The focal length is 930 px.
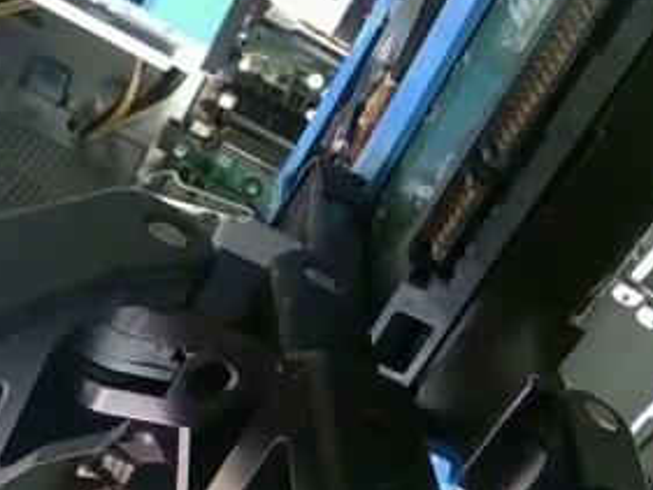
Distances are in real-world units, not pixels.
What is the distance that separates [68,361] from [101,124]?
387 mm

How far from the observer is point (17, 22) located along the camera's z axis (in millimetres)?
480

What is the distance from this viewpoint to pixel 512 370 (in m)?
0.129

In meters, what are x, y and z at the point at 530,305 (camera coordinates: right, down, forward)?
(0.028, 0.008, 0.126)

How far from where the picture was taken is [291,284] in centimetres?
11.5

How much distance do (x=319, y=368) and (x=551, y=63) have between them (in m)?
0.050

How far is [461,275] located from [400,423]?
0.038 meters

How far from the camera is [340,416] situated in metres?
0.088

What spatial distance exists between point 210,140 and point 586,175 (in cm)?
37.4

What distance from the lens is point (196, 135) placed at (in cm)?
47.7

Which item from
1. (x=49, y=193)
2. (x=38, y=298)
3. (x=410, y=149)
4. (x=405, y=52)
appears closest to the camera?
(x=38, y=298)

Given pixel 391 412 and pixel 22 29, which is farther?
pixel 22 29

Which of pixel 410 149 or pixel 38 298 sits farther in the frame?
pixel 410 149

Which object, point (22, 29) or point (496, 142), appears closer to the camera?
point (496, 142)

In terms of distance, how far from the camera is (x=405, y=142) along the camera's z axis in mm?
158

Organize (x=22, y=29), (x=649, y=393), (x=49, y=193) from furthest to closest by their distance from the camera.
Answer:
(x=22, y=29), (x=49, y=193), (x=649, y=393)

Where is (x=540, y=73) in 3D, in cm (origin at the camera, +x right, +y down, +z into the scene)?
(2.7, -2.1, 11.7)

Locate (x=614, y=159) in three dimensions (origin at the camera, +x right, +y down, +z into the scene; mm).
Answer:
(36, -11, 117)

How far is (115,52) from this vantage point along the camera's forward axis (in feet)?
1.590

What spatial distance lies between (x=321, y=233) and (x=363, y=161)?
0.109 ft

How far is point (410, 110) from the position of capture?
15.8 cm

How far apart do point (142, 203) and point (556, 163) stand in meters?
0.052

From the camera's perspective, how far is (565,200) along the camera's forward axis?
119 mm
